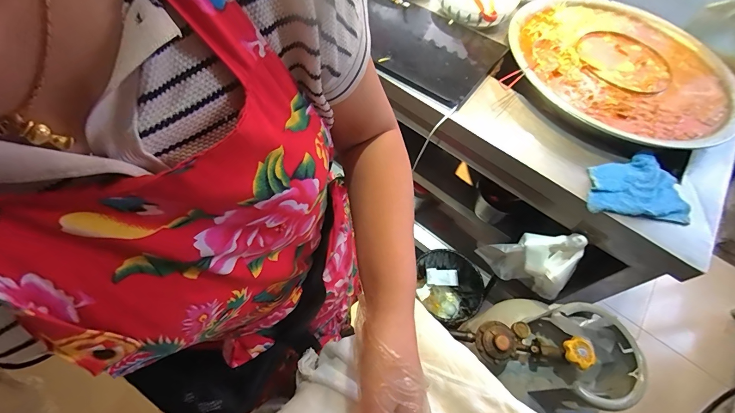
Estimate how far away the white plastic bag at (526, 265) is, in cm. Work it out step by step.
Edge pixels: (474, 250), (584, 250)
Physical span ≈ 28.3 cm
Span in pixels = 584 − 474 = 110 px
Focal length ≈ 330 px
Distance = focal length × physical span ÷ span in pixels = 330 × 28.3 ÷ 110 = 84.9 cm
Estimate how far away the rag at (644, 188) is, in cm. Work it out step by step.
Edge pixels: (588, 192), (690, 206)
Physical span ≈ 21.9 cm
Span in pixels = √((690 − 588)² + (206 − 192)²) = 103 px
Distance = focal length × physical span ÷ span in pixels = 330 × 21.9 ÷ 103 = 70.2 cm
